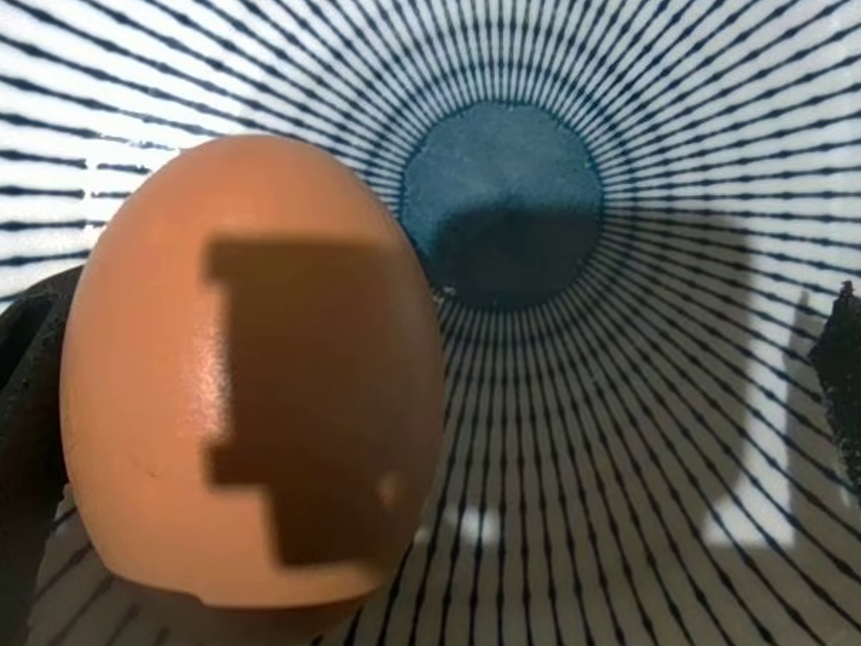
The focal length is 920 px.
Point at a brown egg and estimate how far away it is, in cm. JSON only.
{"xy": [251, 375], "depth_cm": 8.6}
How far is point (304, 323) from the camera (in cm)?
8.9
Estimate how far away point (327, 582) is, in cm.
9.5
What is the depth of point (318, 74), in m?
0.126
